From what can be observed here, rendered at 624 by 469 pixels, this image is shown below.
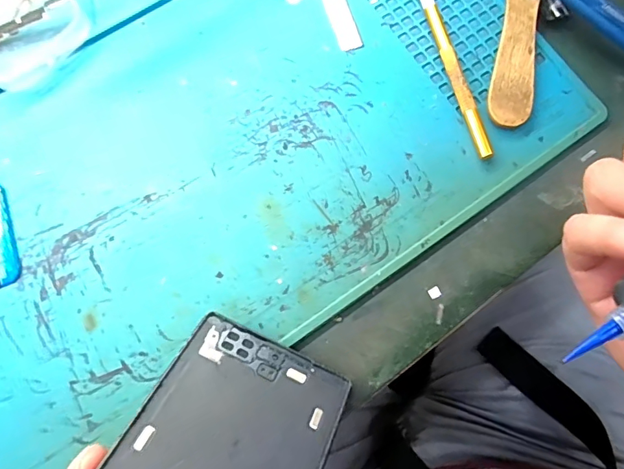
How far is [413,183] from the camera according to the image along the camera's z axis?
0.237m

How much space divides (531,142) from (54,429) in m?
0.278

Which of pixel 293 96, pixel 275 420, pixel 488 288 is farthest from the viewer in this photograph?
pixel 293 96

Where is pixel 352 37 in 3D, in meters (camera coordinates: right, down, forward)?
(0.024, -0.116, 0.252)

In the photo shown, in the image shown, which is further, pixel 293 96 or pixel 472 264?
pixel 293 96

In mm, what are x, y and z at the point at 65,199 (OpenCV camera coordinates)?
(-130, -20, 257)

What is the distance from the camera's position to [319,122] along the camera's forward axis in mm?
248

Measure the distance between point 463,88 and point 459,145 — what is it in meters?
0.032

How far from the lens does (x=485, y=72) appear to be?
0.240 m

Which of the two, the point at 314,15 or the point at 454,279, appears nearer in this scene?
the point at 454,279

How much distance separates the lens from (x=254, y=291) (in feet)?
0.781

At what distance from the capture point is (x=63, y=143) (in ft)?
0.856

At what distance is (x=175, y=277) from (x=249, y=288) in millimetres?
38

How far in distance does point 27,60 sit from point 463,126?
0.249 m

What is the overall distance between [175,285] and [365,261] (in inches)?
3.83

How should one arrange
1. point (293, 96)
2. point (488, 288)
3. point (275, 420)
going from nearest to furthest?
point (275, 420)
point (488, 288)
point (293, 96)

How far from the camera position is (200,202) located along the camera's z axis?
0.248 meters

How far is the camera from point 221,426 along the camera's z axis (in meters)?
0.197

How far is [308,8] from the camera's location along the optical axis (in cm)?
25.8

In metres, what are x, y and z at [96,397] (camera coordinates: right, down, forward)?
(-0.101, 0.076, 0.239)

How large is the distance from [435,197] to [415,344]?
75 millimetres

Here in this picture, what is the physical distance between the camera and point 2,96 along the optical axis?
10.40 inches

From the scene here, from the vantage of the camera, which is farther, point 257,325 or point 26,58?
point 26,58
